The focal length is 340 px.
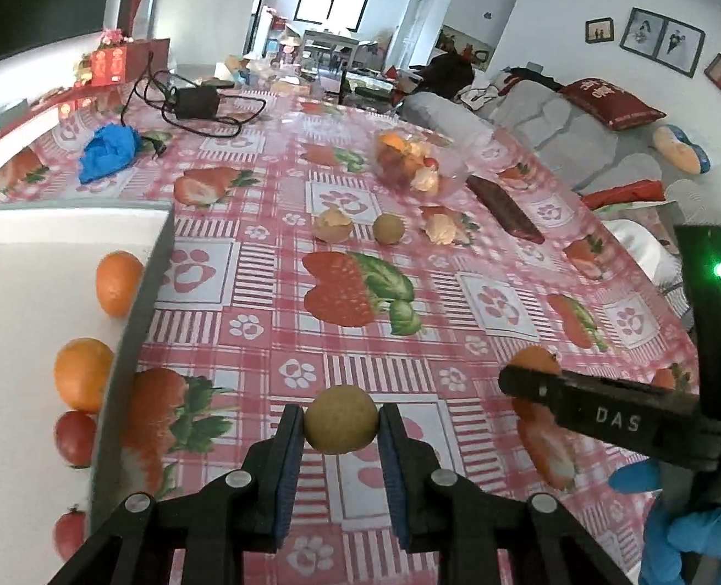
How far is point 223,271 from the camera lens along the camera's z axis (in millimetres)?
208

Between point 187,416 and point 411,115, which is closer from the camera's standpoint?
point 187,416

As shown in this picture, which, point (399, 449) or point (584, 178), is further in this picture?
point (584, 178)

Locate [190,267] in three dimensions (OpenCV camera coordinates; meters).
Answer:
(-0.112, -0.019, 0.204)

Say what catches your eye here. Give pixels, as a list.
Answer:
- matt white tray (18, 285)

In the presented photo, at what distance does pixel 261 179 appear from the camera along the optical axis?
0.31 meters

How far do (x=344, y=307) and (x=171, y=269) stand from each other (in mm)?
118

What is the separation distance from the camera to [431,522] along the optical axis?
0.205 ft

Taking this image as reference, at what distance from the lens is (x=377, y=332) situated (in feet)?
0.70

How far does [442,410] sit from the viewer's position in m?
0.18

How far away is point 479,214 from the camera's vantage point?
1.370ft

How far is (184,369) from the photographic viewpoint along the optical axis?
0.15 metres

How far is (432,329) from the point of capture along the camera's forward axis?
230 mm

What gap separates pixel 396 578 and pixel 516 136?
243.5 centimetres

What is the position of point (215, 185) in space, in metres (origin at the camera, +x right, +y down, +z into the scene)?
(-0.133, -0.104, 0.286)

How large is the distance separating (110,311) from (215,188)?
0.573ft

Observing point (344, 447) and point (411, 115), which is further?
point (411, 115)

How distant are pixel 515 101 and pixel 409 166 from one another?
8.074ft
